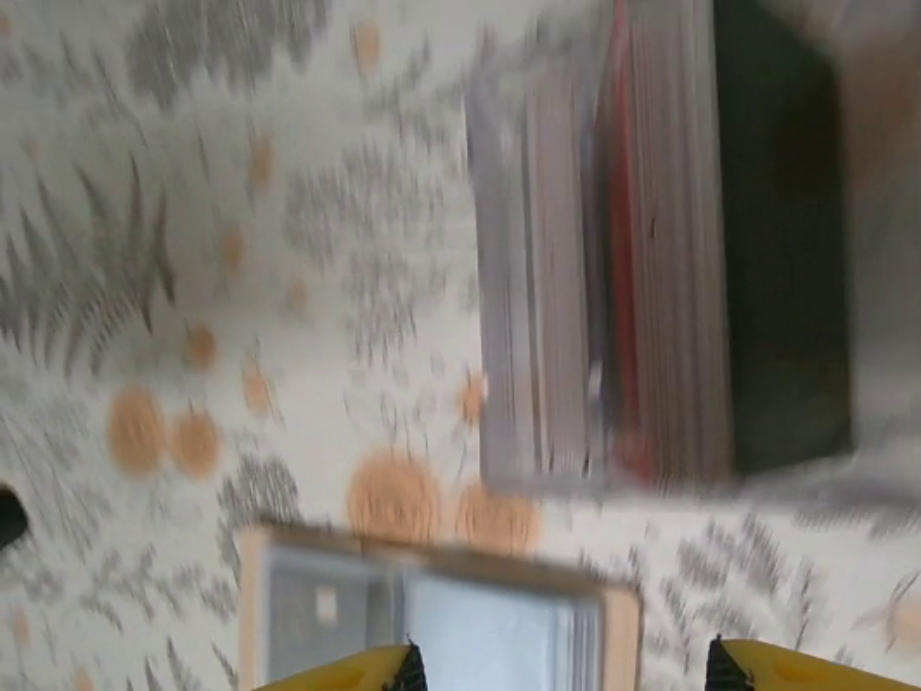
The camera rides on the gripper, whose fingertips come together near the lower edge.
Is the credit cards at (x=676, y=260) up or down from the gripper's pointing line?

up

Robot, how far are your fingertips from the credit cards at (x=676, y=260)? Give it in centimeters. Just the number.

7.0

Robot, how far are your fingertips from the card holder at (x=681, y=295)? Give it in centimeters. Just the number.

6.5

